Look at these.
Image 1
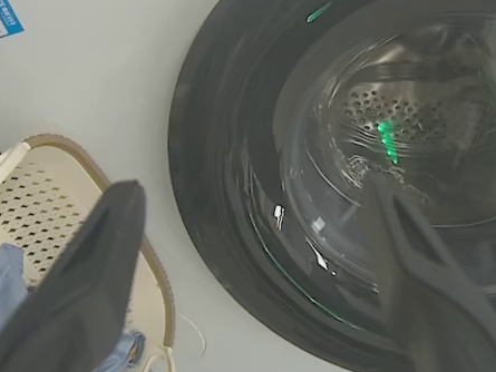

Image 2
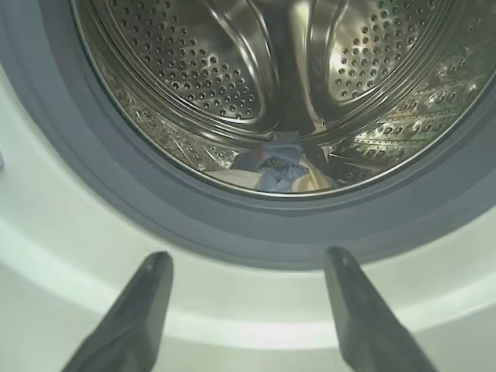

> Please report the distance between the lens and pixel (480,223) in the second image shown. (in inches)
10.3 inches
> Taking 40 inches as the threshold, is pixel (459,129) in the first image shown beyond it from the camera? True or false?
False
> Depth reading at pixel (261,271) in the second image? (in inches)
11.3 inches
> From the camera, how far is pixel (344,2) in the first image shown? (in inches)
14.6 inches
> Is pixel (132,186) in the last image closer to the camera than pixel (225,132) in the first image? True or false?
True
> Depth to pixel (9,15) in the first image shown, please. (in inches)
17.9 inches
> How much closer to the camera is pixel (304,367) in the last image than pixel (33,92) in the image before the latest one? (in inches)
6.5 inches
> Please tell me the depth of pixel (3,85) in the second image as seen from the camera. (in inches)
7.7 inches
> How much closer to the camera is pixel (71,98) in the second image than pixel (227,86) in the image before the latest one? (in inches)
8.7 inches
